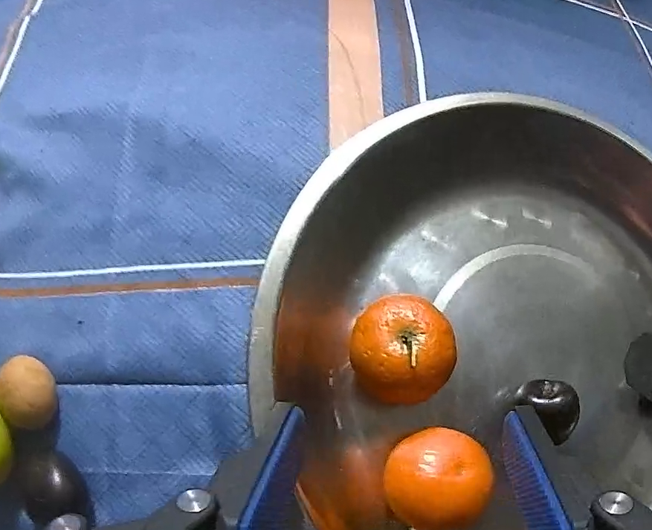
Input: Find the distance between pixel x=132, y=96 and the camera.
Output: About 193 mm.
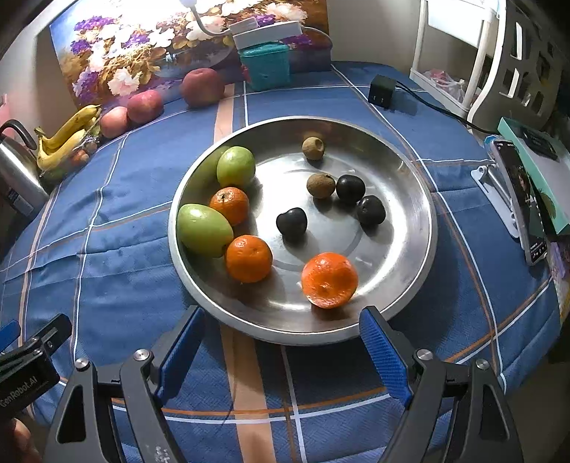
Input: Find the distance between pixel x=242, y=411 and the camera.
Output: About 125 mm.
